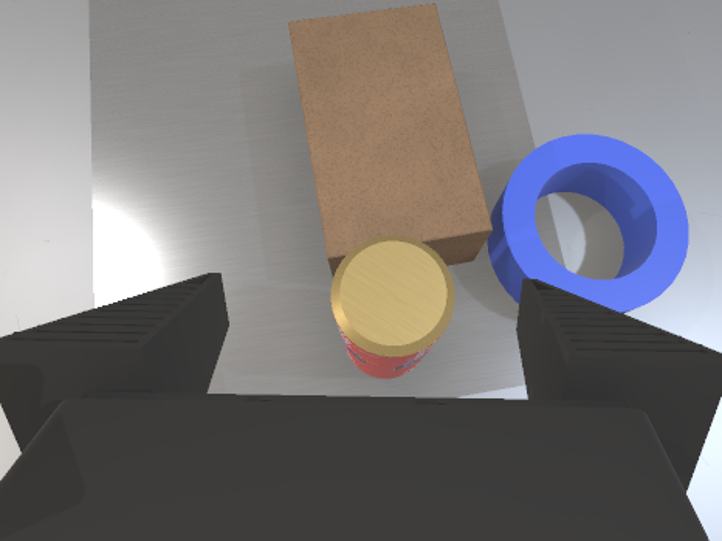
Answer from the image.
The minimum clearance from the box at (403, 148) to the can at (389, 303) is 13 mm.
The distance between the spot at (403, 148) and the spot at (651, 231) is 163 mm.
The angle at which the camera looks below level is 75 degrees.
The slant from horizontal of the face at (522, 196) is 0 degrees.
